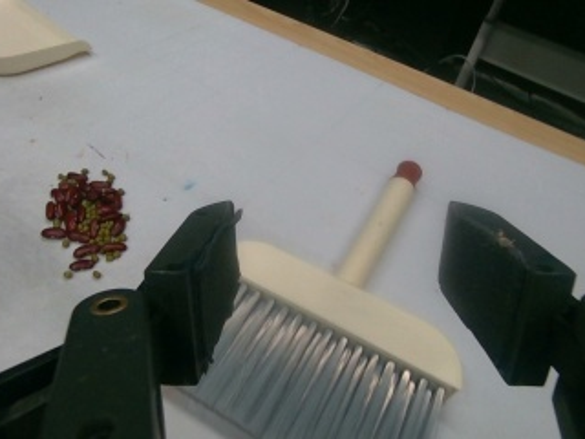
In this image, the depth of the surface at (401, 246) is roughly 298 millimeters.
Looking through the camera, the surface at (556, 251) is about 310 millimeters away.
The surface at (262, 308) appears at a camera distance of 242 millimeters.
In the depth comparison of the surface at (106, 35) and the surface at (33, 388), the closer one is the surface at (33, 388).
